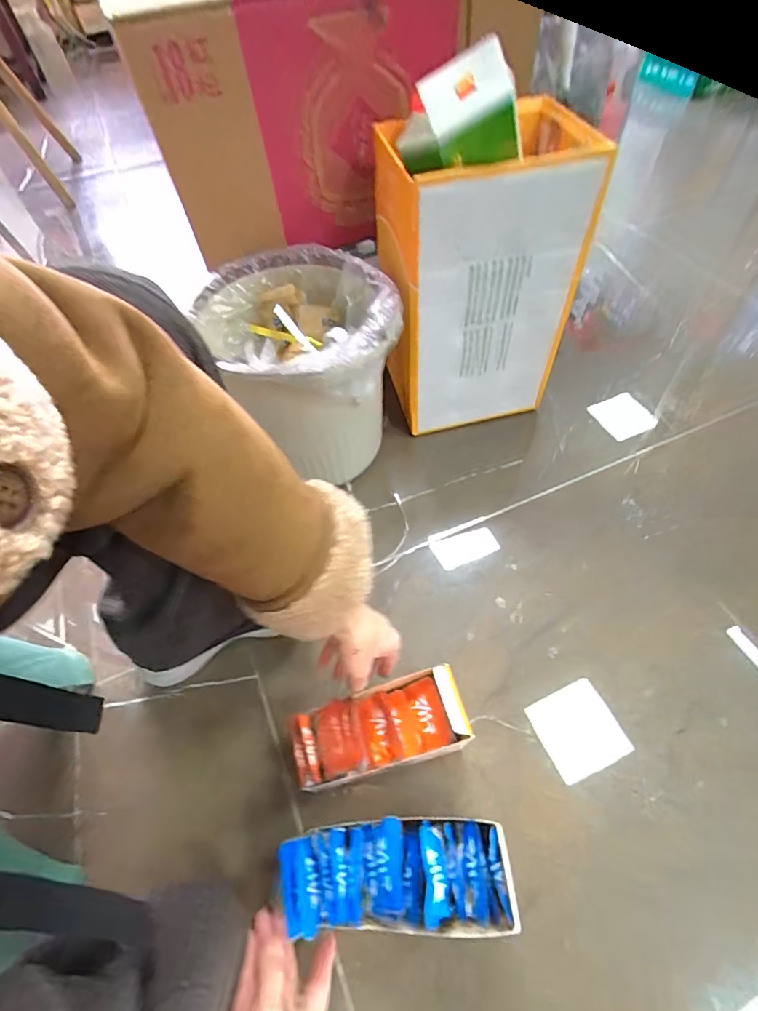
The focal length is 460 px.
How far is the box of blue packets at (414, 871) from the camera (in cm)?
40.2
